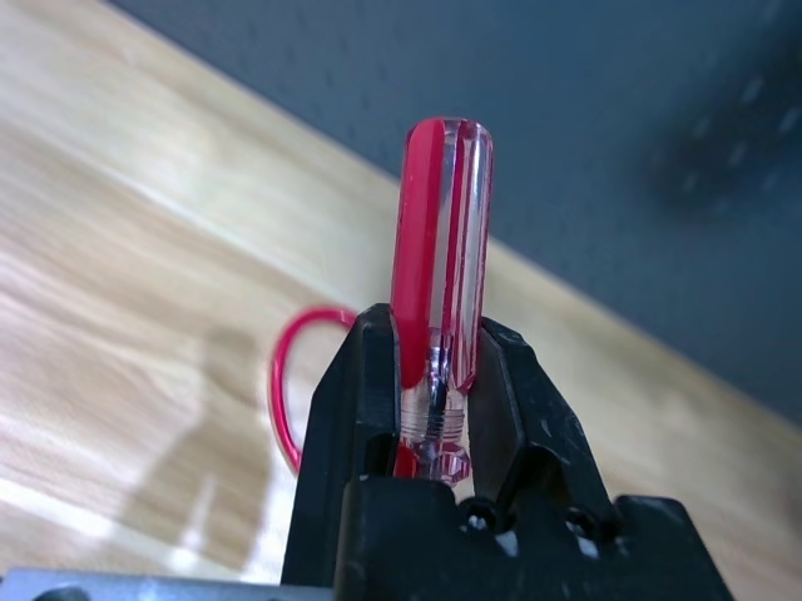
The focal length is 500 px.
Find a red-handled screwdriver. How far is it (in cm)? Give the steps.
Location: (439, 251)
Endpoints: (392, 296), (482, 303)
Size in pixels = √((482 - 392)² + (303 - 296)²) = 90 px
Physical size ≈ 2.2 cm
Distance = focal length × physical size / size in pixels = 500 × 2.2 / 90 = 12.2 cm
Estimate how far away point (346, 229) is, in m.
0.288
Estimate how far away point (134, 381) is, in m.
0.214
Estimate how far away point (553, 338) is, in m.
0.307
